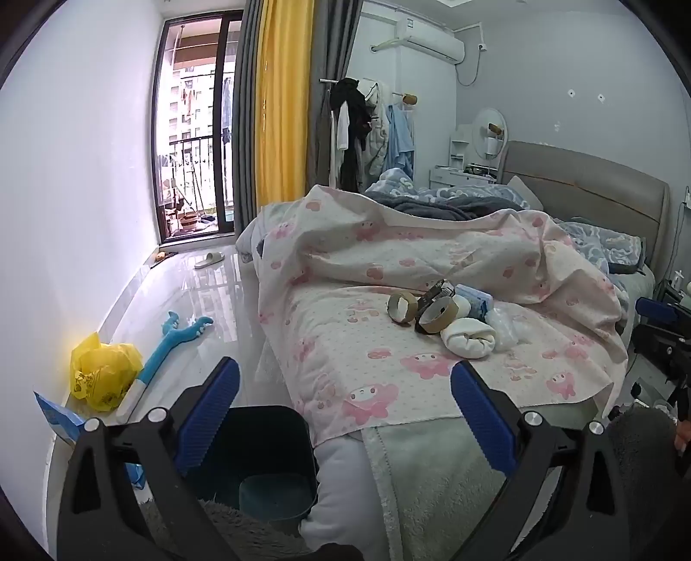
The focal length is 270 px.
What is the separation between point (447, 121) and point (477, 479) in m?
3.071

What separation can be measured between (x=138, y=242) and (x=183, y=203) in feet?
4.832

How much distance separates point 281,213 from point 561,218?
1.869 meters

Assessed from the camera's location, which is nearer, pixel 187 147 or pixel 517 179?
pixel 517 179

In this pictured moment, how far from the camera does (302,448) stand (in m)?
0.491

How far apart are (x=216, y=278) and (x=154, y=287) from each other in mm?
444

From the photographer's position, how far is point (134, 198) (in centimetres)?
137.3

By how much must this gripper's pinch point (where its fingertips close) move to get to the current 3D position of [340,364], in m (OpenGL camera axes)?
(-0.003, -0.064, -0.200)

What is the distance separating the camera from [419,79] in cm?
202.8

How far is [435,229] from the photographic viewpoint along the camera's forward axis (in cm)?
51.6

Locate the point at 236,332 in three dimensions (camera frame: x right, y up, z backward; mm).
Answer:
(-459, -197, -1071)

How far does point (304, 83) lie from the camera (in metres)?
1.643

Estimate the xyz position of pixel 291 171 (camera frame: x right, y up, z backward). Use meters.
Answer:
(-0.415, 0.917, -1.953)

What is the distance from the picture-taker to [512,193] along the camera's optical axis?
1456mm

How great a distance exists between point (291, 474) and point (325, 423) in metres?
0.384

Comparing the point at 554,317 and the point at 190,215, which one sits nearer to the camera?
the point at 554,317

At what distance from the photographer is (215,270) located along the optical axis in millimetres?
1638

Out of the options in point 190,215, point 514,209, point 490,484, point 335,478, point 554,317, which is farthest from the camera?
point 190,215

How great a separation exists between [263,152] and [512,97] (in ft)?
7.545

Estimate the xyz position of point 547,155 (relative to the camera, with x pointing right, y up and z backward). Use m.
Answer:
(1.636, 1.050, -1.466)

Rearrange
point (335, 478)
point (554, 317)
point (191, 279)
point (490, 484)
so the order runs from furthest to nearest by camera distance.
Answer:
point (191, 279) → point (554, 317) → point (335, 478) → point (490, 484)

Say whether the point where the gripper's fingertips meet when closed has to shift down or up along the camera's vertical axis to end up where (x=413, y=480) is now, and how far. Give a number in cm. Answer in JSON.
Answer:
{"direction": "down", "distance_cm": 14.7}

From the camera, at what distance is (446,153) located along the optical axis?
2.477m

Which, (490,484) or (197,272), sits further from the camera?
(197,272)

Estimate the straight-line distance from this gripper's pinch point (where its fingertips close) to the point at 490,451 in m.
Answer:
0.083

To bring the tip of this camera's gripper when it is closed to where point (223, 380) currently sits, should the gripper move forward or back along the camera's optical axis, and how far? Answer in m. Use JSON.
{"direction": "back", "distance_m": 0.034}

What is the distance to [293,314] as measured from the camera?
0.484m
